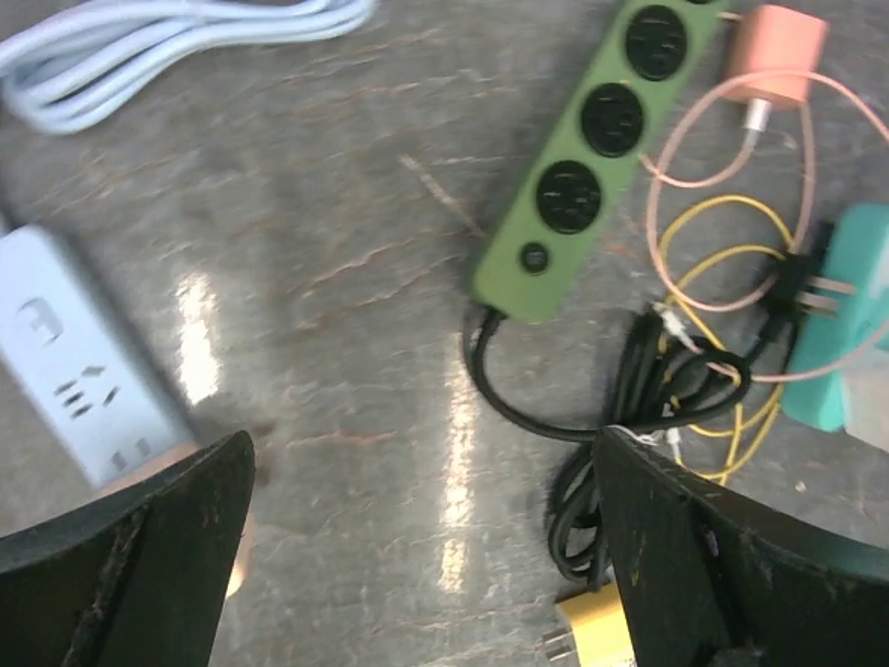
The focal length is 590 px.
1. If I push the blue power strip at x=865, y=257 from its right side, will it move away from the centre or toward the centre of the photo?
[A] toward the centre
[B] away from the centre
[A] toward the centre
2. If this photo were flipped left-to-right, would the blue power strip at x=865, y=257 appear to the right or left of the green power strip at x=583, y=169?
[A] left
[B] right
[A] left
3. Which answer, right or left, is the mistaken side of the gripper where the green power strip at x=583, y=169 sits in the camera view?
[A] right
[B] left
[B] left
